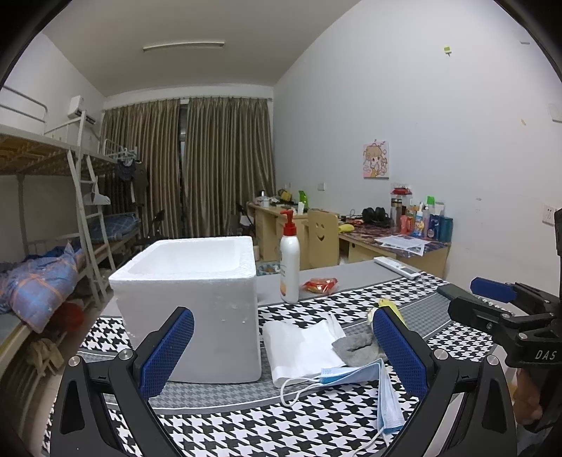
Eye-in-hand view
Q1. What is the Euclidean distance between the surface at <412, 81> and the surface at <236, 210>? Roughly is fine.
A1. 3179 millimeters

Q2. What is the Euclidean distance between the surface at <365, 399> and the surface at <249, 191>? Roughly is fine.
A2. 3899 millimeters

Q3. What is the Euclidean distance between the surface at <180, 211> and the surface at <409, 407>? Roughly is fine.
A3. 3972 millimeters

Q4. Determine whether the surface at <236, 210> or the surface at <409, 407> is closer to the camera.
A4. The surface at <409, 407>

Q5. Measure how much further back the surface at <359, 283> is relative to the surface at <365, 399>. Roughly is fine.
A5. 346 millimeters

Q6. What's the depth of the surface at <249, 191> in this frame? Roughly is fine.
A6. 3862 millimeters

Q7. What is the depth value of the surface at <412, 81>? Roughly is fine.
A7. 1010 millimeters

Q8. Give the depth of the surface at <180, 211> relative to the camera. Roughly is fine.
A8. 3521 millimeters

